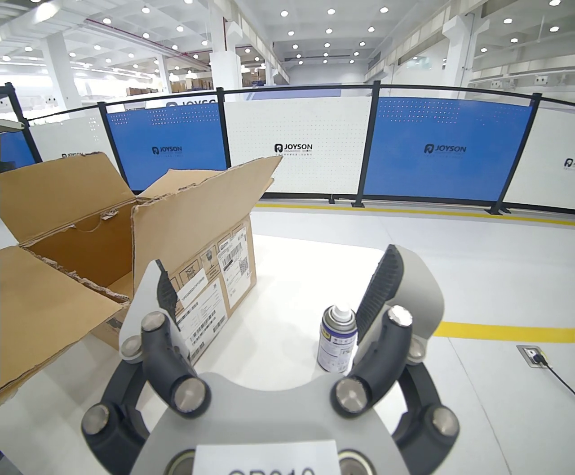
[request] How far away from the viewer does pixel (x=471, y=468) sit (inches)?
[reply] 23.4 inches
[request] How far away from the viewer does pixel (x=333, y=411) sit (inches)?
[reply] 2.5 inches
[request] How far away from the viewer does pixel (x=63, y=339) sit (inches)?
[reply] 6.6 inches
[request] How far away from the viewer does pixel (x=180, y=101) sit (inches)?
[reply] 84.1 inches
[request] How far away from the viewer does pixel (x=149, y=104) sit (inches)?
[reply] 86.3 inches
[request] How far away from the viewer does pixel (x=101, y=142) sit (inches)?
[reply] 92.4 inches
